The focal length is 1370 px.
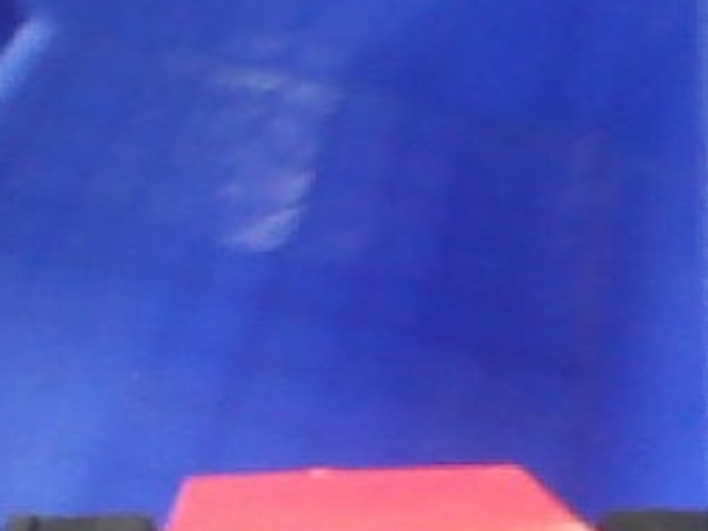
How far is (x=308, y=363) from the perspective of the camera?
518mm

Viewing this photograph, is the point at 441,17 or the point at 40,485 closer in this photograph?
the point at 40,485

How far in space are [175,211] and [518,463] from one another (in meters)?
0.184

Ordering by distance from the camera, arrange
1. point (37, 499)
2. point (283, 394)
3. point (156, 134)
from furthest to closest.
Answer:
point (156, 134) → point (283, 394) → point (37, 499)

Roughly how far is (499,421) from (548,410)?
0.020 metres

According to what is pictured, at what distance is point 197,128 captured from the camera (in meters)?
0.620

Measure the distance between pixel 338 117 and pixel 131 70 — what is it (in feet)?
0.335

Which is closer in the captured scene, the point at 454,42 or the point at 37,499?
the point at 37,499

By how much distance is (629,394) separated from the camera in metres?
0.445

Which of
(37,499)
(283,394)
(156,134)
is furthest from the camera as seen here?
(156,134)

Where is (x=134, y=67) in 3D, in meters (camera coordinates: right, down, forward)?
(-0.105, -0.095, 0.649)

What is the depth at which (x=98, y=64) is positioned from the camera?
2.127ft

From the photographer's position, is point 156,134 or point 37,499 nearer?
point 37,499

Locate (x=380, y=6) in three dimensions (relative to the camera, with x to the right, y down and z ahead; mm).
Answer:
(12, -119, 622)

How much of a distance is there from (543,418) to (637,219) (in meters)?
0.093

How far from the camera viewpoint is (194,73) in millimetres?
651

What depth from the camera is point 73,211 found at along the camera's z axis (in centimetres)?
56.9

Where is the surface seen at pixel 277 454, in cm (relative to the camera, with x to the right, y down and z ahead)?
(-2.7, 6.7, 48.3)

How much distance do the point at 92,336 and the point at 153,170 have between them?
0.343ft

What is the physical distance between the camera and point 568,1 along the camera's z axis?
0.601 meters

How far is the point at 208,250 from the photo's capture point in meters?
0.561

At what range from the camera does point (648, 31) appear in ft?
1.948
